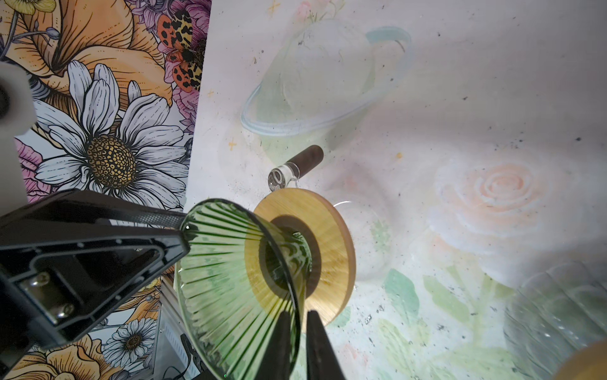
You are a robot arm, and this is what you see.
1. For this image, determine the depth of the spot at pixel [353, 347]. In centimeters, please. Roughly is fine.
26 centimeters
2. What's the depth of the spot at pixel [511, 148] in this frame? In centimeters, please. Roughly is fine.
18 centimeters
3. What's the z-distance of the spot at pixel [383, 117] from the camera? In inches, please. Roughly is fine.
9 inches
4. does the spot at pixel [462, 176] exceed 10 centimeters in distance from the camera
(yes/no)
Yes
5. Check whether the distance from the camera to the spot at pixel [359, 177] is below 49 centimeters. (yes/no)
Yes
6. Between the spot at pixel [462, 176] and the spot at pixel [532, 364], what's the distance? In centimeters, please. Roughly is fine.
13 centimeters
